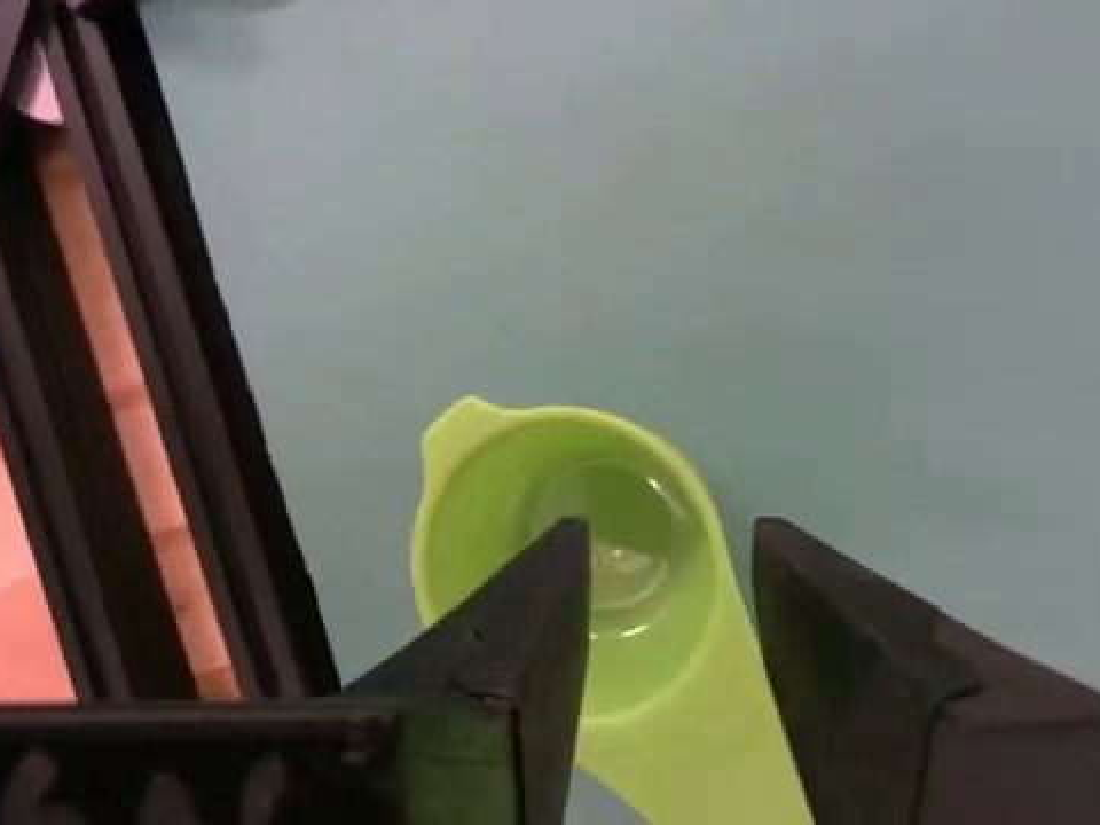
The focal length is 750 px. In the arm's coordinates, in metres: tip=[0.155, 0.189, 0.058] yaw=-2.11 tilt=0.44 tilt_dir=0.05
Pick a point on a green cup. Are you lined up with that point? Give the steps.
Green cup: at (647, 541)
Spot straight below the gripper: (716, 509)
Offset right in the picture: about -0.016 m
Offset up in the picture: about -0.008 m
Picture right, in the arm's axes = (cos(yaw), sin(yaw)) = (cos(-2.11), sin(-2.11)) = (-0.513, -0.858)
Picture up, in the arm's axes = (-sin(yaw), cos(yaw)) = (0.858, -0.513)
Move = offset right * picture right + offset up * picture up = -0.016 * (-0.513, -0.858) + (-0.008) * (0.858, -0.513) = (0.001, 0.018) m
Goal = tip + move = (0.155, 0.189) + (0.001, 0.018) = (0.156, 0.207) m
Distance to move = sqrt(0.001^2 + 0.018^2) = 0.018 m
Lined up (within 0.02 m)? 0.018 < 0.02, so yes
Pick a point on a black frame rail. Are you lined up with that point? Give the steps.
Black frame rail: at (182, 360)
Spot straight below the gripper: (716, 509)
Offset right in the picture: about -0.143 m
Offset up in the picture: about 0.037 m
Picture right, in the arm's axes = (cos(yaw), sin(yaw)) = (cos(-2.11), sin(-2.11)) = (-0.513, -0.858)
Picture up, in the arm's axes = (-sin(yaw), cos(yaw)) = (0.858, -0.513)
Move = offset right * picture right + offset up * picture up = -0.143 * (-0.513, -0.858) + 0.037 * (0.858, -0.513) = (0.105, 0.104) m
Goal = tip + move = (0.155, 0.189) + (0.105, 0.104) = (0.260, 0.293) m
Distance to move = sqrt(0.105^2 + 0.104^2) = 0.148 m
Lined up (within 0.02 m)? 0.148 >= 0.02, so no
